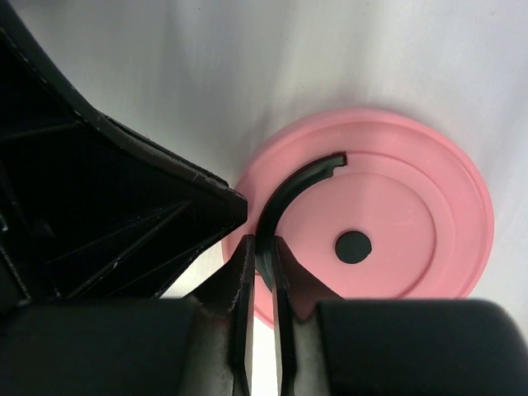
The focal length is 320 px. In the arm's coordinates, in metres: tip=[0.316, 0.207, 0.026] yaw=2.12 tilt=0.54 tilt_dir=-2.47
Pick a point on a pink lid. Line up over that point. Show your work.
Pink lid: at (409, 193)
Spot straight below the gripper: (263, 242)
Offset right in the picture ≈ 0.064 m
Offset up in the picture ≈ 0.024 m
Picture right, in the arm's axes = (cos(yaw), sin(yaw)) = (cos(2.12), sin(2.12)) = (-0.522, 0.853)
Picture up, in the arm's axes = (-sin(yaw), cos(yaw)) = (-0.853, -0.522)
Move = offset right × picture right + offset up × picture up = 0.064 × (-0.522, 0.853) + 0.024 × (-0.853, -0.522) = (-0.054, 0.042) m
Goal = tip + move = (0.316, 0.207) + (-0.054, 0.042) = (0.262, 0.249) m
Length of the move = √((-0.054)² + 0.042²) = 0.068 m
Lined up to begin with (within 0.02 m)? 0.068 ≥ 0.02, so no
